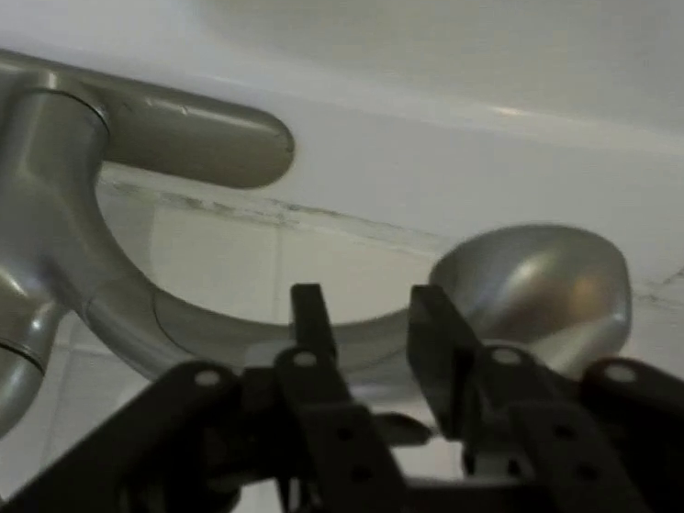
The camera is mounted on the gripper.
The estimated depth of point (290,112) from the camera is 14.9 inches.
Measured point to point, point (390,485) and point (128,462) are 1.5 inches apart.
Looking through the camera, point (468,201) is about 17.8 inches away.
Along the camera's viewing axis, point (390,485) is 3.5 inches out.
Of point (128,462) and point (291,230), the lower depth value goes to point (128,462).
